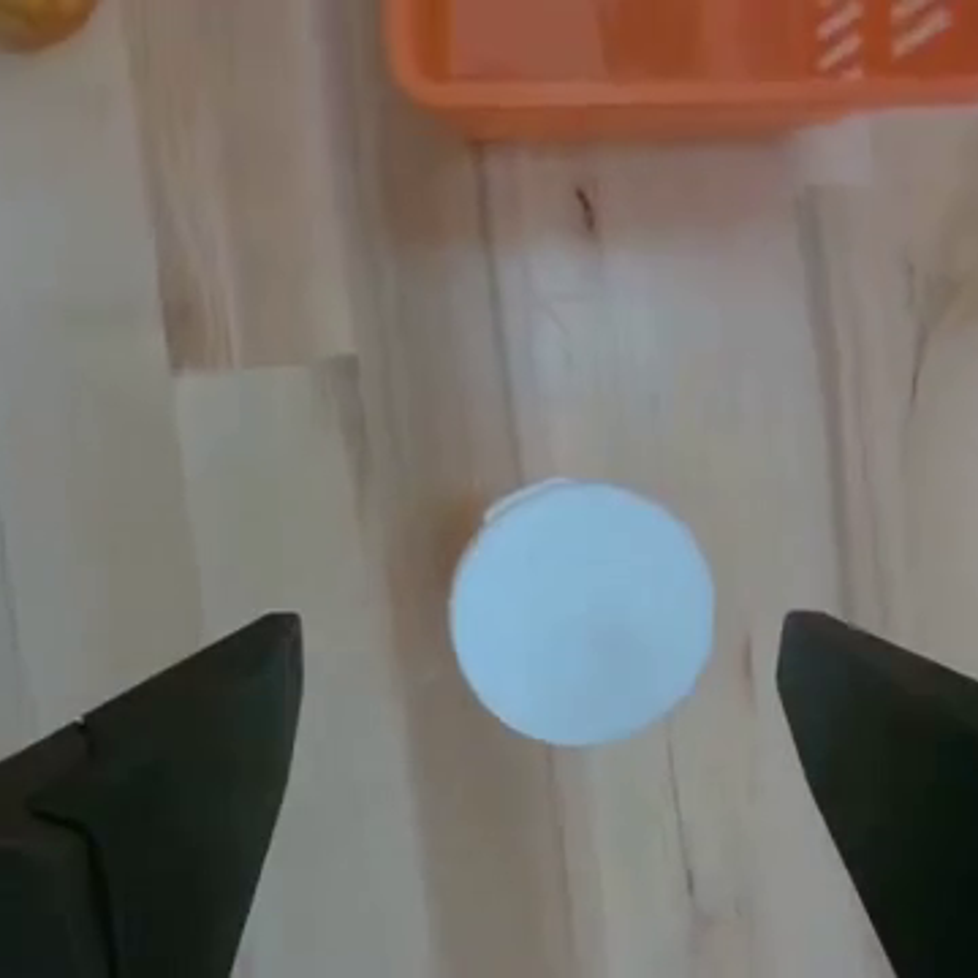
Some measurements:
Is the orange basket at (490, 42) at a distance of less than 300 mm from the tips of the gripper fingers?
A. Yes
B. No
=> A. Yes
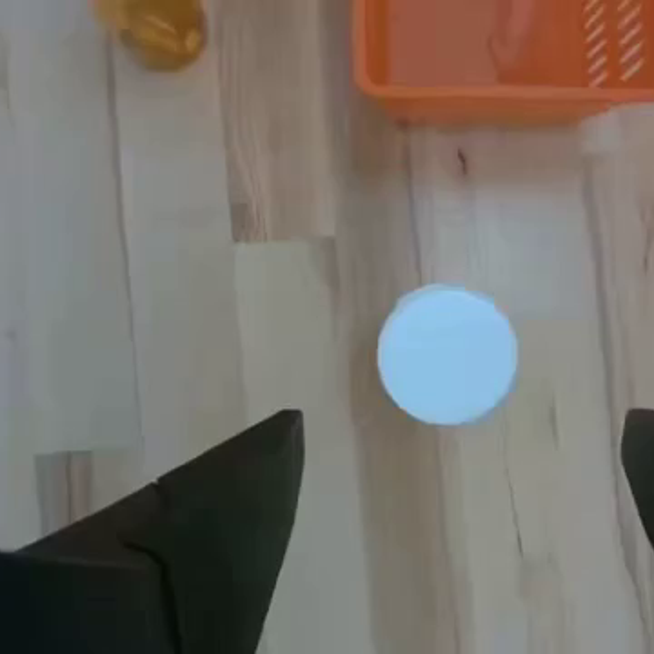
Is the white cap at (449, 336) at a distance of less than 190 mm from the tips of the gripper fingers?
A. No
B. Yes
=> B. Yes
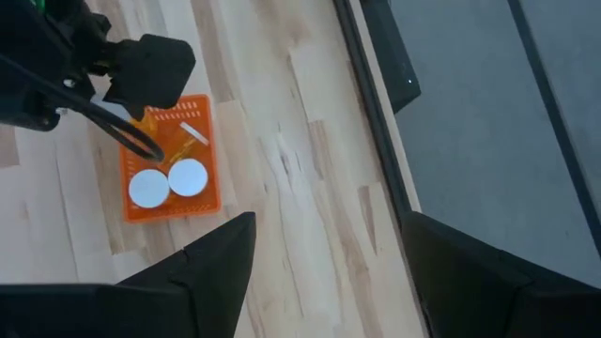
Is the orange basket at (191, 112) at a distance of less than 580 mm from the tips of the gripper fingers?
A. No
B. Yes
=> B. Yes
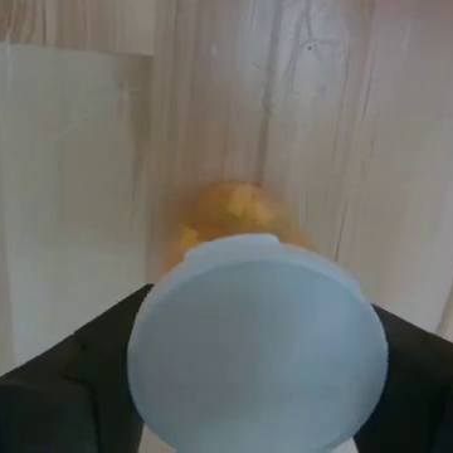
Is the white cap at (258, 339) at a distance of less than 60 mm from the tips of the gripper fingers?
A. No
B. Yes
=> B. Yes
